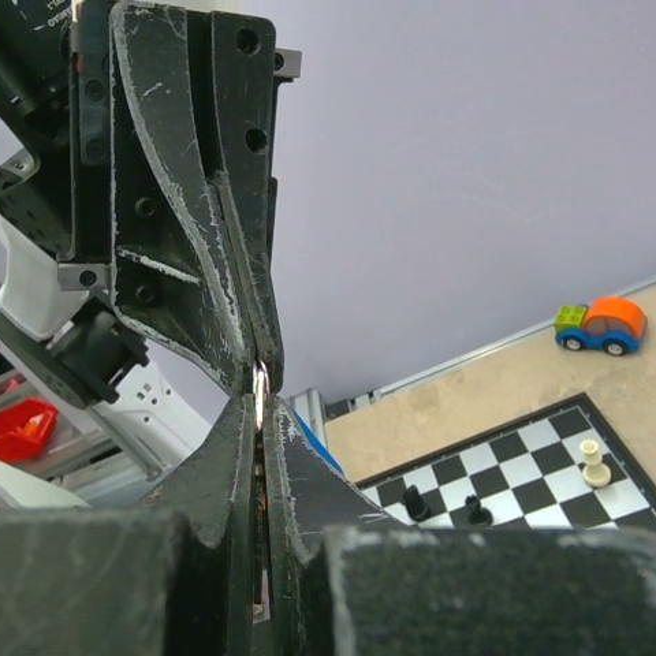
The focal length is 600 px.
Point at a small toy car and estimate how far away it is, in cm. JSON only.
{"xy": [606, 324], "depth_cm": 71.2}
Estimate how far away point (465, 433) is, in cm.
74.4
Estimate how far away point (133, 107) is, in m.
0.174
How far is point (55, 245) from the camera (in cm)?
33.0
